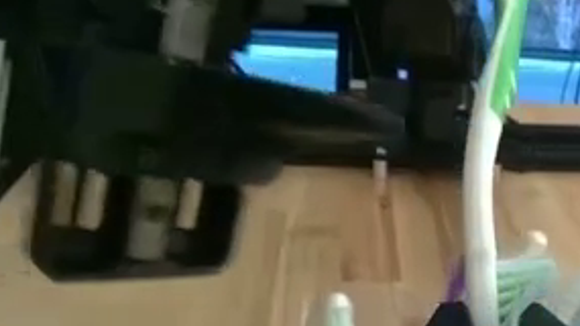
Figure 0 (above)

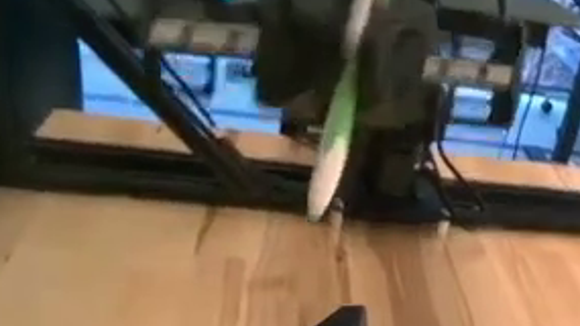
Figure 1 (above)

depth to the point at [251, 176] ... 65.5 cm.
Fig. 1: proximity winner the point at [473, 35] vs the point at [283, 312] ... The point at [473, 35].
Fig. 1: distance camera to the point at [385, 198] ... 65.4 cm.
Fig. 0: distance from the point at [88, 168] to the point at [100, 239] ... 2.1 cm.
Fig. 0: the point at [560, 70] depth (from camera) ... 317.2 cm.
